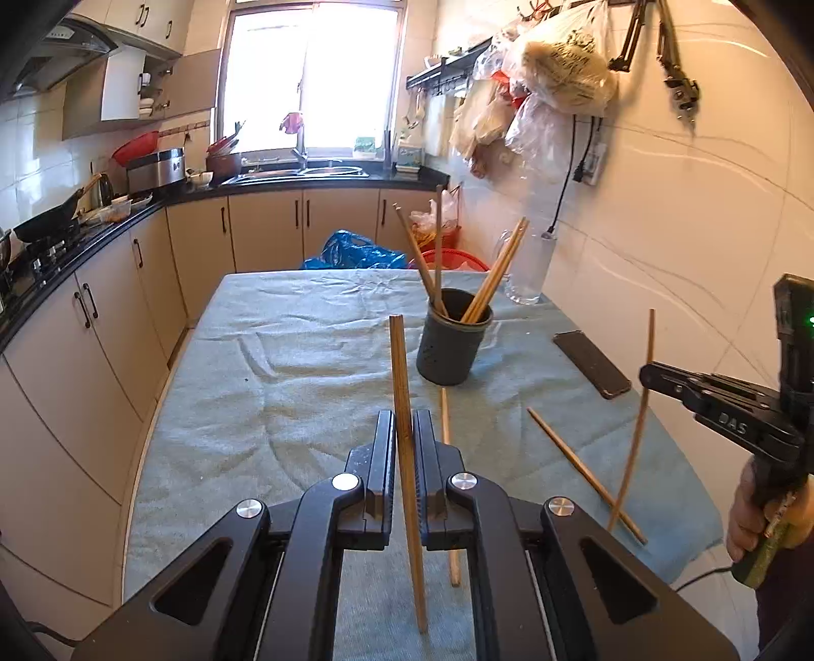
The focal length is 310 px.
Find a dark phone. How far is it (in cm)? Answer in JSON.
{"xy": [606, 377], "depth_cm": 44.0}
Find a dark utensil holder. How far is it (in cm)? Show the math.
Location: (447, 350)
Edge pixels: (431, 381), (469, 292)
Size in pixels = √((469 − 431)² + (381 − 292)²) = 97 px
Physical size ≈ 12.7 cm
Depth = focal length × physical size ÷ size in pixels = 310 × 12.7 ÷ 97 = 40.6 cm
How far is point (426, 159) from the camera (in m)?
1.668
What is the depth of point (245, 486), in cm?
24.9
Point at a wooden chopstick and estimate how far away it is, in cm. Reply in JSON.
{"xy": [569, 453], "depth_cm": 32.3}
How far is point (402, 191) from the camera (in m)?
1.419
